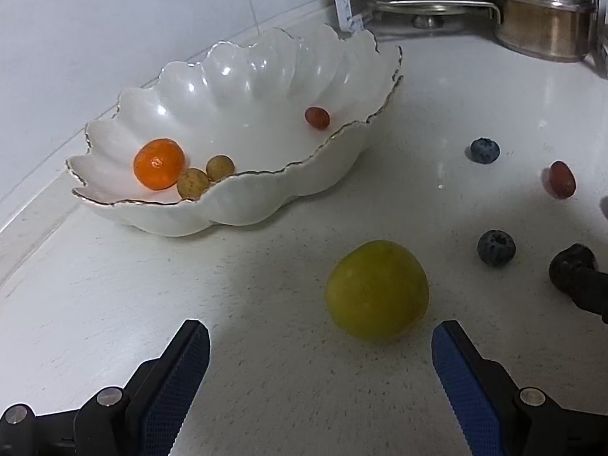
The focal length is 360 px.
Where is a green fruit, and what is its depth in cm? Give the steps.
Pixel: (375, 290)
Edge pixels: (333, 321), (420, 265)
Size in the image = sqrt((420 - 333)^2 + (321 - 265)^2) = 103 px
Physical size: about 4.7 cm
Distance from the camera = focal length * physical size / size in the image = 360 * 4.7 / 103 = 16.4 cm
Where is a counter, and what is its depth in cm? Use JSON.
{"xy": [325, 448], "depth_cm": 14.2}
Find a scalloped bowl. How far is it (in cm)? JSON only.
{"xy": [231, 208], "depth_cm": 19.1}
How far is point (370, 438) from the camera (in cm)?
14.2
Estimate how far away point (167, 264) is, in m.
0.24
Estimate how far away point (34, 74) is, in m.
0.24
